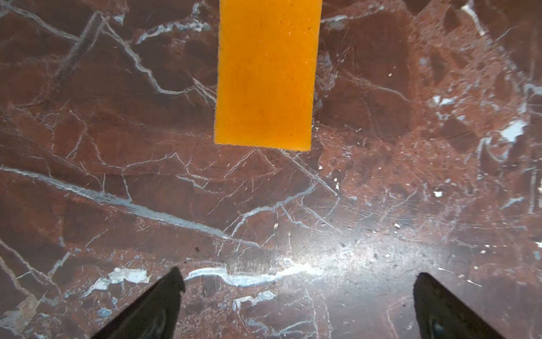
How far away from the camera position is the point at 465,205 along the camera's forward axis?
0.19 metres

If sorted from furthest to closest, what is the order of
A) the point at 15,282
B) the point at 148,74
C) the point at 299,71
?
the point at 15,282, the point at 148,74, the point at 299,71

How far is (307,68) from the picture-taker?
0.523ft

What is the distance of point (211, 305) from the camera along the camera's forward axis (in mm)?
216

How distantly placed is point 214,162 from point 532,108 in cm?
26.3

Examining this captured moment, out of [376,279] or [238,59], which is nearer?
[238,59]

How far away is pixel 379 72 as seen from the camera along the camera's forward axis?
0.17m

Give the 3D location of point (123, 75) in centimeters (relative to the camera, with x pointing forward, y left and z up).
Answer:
(18.8, 10.9, 6.7)

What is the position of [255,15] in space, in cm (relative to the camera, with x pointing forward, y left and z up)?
(15.5, 1.0, 9.7)

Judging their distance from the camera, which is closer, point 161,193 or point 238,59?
point 238,59

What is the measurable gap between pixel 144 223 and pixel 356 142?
0.18 m

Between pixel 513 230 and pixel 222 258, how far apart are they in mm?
250

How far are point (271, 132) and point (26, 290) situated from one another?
0.768 ft

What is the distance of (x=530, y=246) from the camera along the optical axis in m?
0.19

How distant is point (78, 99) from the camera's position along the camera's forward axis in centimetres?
19.4

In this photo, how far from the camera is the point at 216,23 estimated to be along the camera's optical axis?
177mm

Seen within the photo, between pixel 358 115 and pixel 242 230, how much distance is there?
12.8 centimetres

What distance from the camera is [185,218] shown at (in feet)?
0.67

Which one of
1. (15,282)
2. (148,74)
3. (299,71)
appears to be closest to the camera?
(299,71)

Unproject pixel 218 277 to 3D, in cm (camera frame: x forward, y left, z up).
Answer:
(21.2, 4.2, -8.4)

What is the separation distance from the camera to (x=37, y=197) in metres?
0.21

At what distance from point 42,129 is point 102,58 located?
6.9cm

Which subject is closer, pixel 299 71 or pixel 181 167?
pixel 299 71
